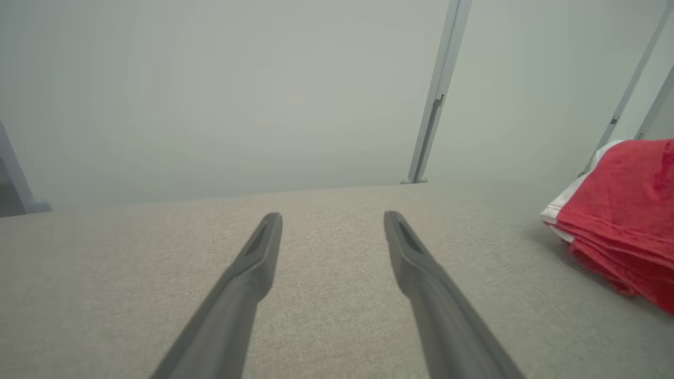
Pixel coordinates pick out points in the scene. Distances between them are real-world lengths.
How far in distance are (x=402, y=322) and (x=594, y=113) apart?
4.440 ft

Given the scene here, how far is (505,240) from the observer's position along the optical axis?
321 millimetres

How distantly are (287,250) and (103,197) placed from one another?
23.00 inches

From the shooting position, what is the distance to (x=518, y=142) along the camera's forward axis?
3.103ft

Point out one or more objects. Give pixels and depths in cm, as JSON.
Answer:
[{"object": "garment", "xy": [621, 221], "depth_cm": 26.4}, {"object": "metal post", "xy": [434, 100], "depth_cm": 76.2}]

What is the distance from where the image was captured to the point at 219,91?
565 millimetres

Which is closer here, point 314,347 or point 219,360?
point 219,360

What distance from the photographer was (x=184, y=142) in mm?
588

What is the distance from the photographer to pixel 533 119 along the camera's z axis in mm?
915

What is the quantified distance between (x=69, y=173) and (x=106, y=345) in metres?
0.59

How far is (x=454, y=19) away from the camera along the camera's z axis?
2.211 ft

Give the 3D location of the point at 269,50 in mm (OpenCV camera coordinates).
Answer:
(-149, -332, 563)

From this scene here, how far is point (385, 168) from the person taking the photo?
81.1 centimetres

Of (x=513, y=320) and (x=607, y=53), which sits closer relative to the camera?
(x=513, y=320)

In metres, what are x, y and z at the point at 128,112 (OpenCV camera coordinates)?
(-0.438, -0.185, 0.524)

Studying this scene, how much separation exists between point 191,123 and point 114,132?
154mm

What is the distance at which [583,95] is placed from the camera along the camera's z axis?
0.93 metres

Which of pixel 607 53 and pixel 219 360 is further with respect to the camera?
pixel 607 53
